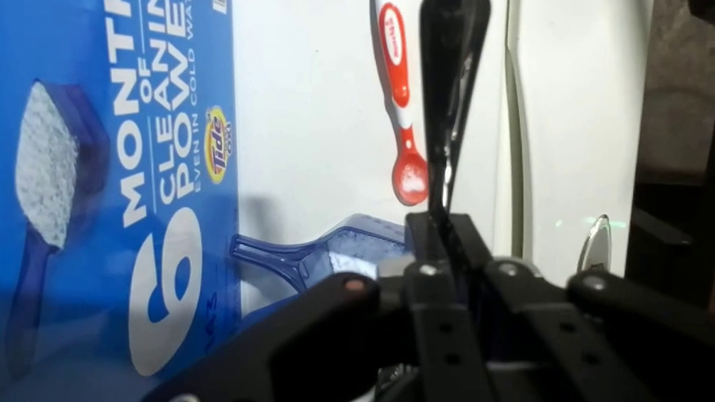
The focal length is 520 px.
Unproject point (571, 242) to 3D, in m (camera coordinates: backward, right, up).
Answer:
(-0.411, 0.166, -0.032)

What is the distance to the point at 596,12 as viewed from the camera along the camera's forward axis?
1.248 ft

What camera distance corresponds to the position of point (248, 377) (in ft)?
0.30

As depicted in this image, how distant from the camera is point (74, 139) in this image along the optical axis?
184 mm

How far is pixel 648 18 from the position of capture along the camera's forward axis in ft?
1.31

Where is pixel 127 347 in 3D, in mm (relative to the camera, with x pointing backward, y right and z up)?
(-228, -100, -64)

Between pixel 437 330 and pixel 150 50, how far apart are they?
0.666 feet

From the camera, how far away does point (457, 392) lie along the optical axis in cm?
8.1

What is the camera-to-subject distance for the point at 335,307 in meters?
0.11

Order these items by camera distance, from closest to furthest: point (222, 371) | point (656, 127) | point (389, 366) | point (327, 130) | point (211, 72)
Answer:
1. point (222, 371)
2. point (389, 366)
3. point (211, 72)
4. point (327, 130)
5. point (656, 127)

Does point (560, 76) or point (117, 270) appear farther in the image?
point (560, 76)

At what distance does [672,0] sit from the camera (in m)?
1.30

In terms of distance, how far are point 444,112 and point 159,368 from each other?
0.20 m

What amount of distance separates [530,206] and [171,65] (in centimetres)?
26.8

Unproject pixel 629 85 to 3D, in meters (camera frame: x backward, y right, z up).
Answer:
(-0.403, 0.209, 0.089)

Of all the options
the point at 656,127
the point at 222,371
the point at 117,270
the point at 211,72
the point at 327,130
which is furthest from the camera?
the point at 656,127

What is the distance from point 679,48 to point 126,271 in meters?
1.49

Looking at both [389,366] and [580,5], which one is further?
[580,5]

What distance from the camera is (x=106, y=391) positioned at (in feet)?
0.70

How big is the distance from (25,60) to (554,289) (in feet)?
0.54

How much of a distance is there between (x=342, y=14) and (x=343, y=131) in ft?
0.26

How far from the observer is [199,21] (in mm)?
298

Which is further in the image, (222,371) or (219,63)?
(219,63)
